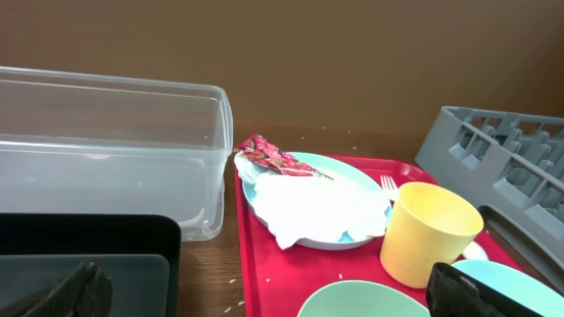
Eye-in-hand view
Q: Along the viewing direction, how far away is pixel (x=485, y=235) in inches?
A: 15.7in
Q: what depth is pixel (x=31, y=191) at
In inches, please.
A: 11.1in
Q: Compute the norm of the vector from pixel (x=478, y=30) to pixel (x=175, y=164). In inches, please.
A: 25.2in
Q: Which is the more faraway one, pixel (x=478, y=30) or pixel (x=222, y=222)?
A: pixel (x=478, y=30)
